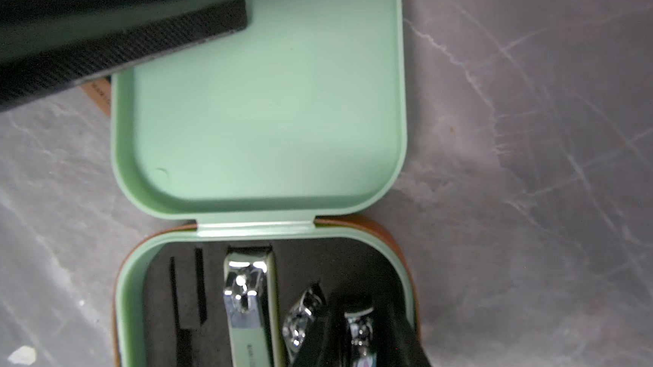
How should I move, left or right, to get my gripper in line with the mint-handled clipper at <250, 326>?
left

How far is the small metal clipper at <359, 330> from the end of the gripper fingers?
0.3 inches

